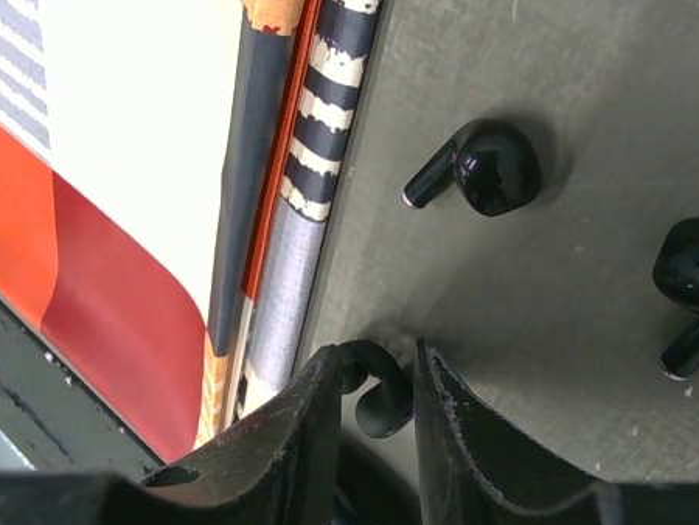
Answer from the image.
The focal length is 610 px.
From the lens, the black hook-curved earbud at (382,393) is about 6.0 in away.
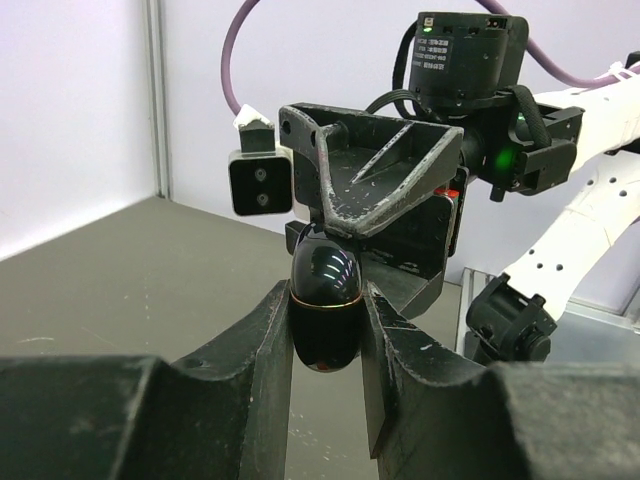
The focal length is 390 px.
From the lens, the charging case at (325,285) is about 4.6 in away.
